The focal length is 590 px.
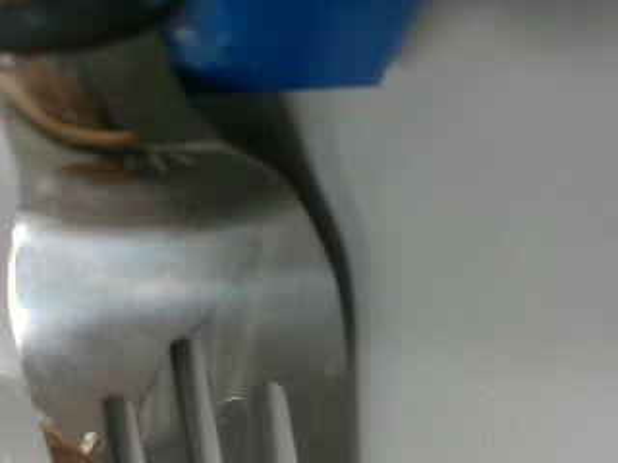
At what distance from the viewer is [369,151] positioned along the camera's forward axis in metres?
0.07

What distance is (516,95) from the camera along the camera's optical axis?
72 millimetres

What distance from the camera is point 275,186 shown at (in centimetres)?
7.4

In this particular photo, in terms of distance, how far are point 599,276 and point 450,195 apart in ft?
0.08

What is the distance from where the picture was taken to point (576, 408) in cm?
8.9

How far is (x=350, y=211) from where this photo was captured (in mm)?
77

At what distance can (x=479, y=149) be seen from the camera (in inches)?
2.93

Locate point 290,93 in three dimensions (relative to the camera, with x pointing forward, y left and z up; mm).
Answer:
(71, 3, 16)

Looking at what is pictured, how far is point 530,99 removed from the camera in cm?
7.3

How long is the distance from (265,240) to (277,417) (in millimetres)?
27

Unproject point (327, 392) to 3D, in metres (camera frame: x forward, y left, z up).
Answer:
(0.084, -0.001, -0.023)

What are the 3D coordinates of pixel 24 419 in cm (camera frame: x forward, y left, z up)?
(8.6, 4.3, -2.8)

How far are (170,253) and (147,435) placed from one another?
0.090 feet

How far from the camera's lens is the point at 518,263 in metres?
0.08

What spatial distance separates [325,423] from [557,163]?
48 millimetres

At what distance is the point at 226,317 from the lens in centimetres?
7.8

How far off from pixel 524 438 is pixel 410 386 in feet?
0.07
